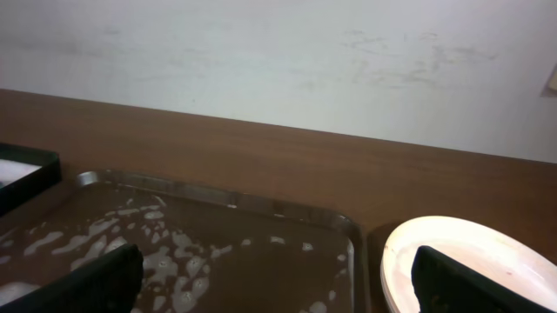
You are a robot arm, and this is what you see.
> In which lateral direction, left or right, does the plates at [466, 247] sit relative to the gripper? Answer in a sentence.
To grasp the plates at [466, 247], the jaws have to slide right.
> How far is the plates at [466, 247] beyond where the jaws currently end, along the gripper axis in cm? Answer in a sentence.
In the gripper's forward direction, the gap from the tips to the plates at [466, 247] measures 17 centimeters.
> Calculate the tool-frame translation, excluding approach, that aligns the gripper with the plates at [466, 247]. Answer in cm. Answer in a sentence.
Aligning the claw with the plates at [466, 247] in the end effector's frame takes 21 centimeters to the right and 15 centimeters down.
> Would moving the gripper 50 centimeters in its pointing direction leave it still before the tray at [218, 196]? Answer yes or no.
no
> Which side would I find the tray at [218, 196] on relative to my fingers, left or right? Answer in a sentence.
Relative to the gripper, the tray at [218, 196] is on the left.
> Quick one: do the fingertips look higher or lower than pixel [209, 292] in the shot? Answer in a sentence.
The fingertips are higher in the shot.
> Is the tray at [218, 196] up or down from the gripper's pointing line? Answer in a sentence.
For pointing at the tray at [218, 196], the required vertical shift in the gripper's own frame is down.
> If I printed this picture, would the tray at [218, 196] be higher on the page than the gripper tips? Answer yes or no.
Yes.
